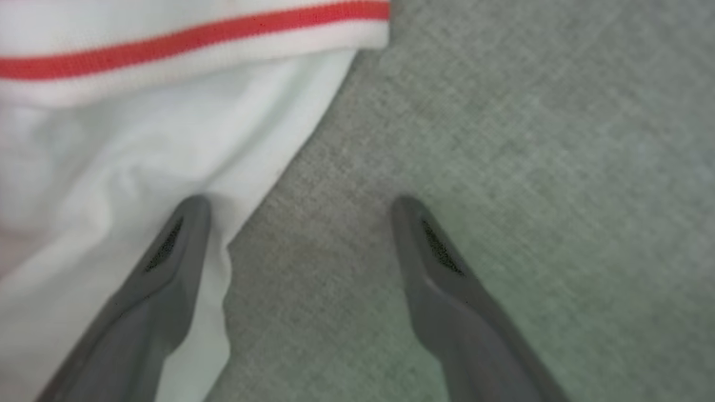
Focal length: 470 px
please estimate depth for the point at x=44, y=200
~8.8 cm

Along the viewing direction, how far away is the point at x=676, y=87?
~9.5 cm

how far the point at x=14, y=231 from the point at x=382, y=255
~7.9 cm

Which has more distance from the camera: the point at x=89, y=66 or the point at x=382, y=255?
The point at x=382, y=255

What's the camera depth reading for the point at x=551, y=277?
~10.3 cm

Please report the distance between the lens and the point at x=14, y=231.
~8.9 cm

